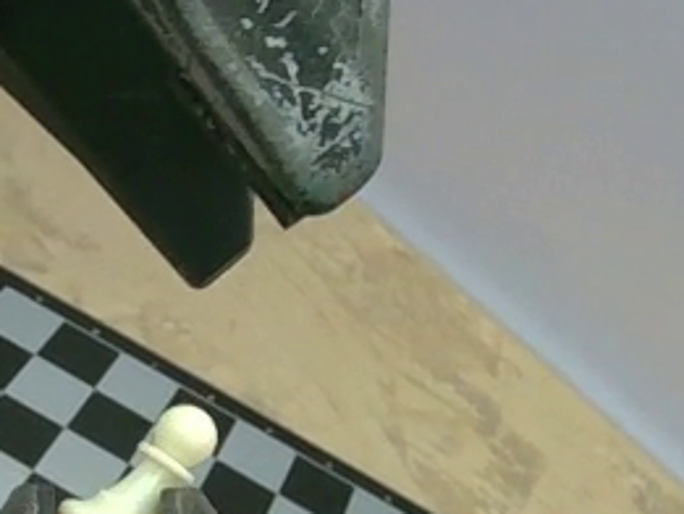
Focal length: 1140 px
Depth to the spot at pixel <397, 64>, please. It's about 779 mm away.
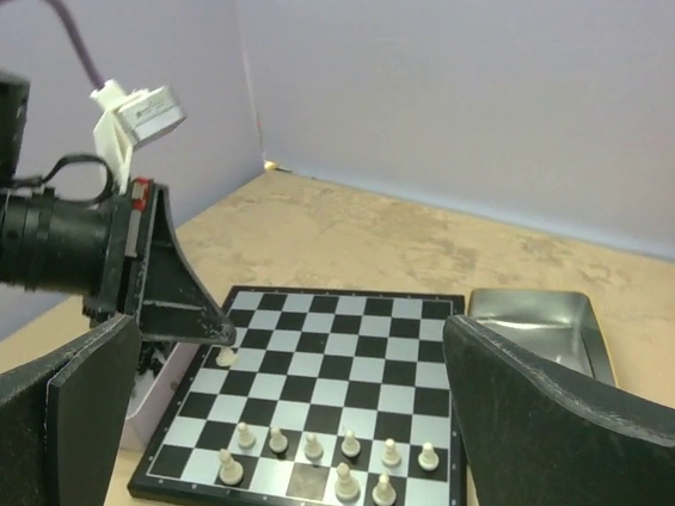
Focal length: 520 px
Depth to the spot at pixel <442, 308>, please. It's about 578 mm away.
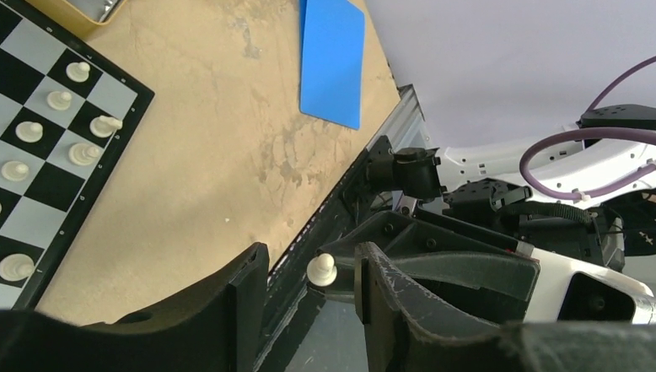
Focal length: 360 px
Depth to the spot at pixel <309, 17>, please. It's about 574 mm away.
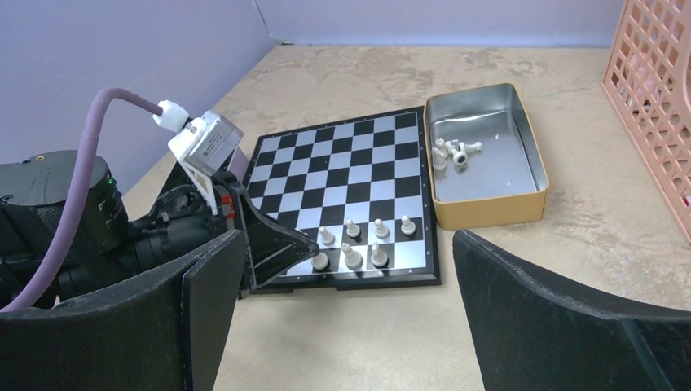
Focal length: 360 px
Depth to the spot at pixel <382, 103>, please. It's about 587 mm away.
